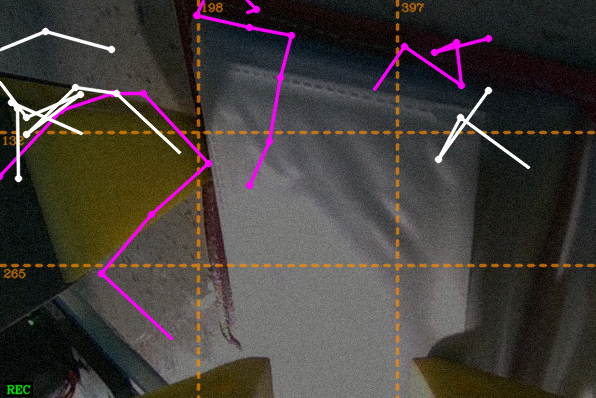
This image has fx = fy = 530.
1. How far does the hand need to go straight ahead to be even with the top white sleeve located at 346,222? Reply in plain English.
About 0.007m, forward only.
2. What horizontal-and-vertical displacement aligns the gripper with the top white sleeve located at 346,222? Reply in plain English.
Shift it 0.001m right and 0.028m up.
